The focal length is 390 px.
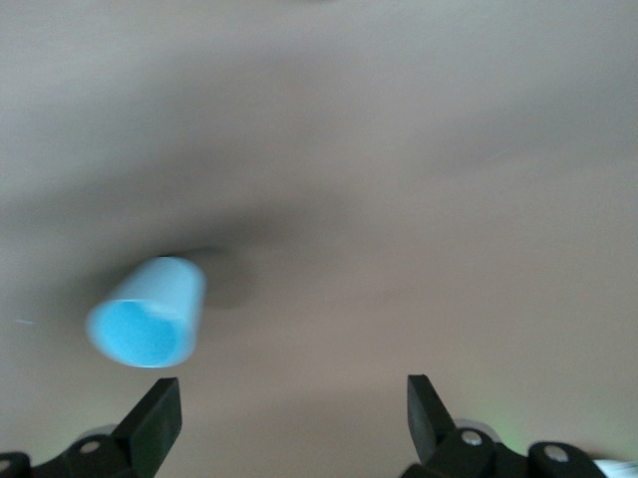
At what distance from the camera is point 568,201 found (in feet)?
1.16

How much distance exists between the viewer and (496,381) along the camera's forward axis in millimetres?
476

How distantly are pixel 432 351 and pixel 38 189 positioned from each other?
43.8 cm

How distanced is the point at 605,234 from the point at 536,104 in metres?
0.16

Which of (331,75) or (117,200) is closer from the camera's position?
(331,75)

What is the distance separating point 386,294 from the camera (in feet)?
1.34

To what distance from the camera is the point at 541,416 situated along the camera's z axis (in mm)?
508

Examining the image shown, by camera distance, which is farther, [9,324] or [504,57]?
[9,324]

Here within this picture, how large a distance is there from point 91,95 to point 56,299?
0.755 ft

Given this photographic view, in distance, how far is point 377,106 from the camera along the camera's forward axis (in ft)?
1.03

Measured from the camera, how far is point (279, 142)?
329mm

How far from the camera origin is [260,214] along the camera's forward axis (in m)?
0.36

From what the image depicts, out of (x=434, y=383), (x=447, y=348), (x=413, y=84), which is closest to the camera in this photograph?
(x=413, y=84)

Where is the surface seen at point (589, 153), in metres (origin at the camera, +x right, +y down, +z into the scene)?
(0.233, -0.076, 0.332)

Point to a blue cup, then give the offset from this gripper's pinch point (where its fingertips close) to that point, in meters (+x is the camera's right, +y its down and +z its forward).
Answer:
(151, 314), offset (-0.143, 0.007, 0.183)

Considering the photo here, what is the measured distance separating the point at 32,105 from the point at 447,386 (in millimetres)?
520

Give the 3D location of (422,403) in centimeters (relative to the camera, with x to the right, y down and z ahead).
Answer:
(3.3, 5.3, 12.6)

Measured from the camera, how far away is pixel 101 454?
0.326 ft
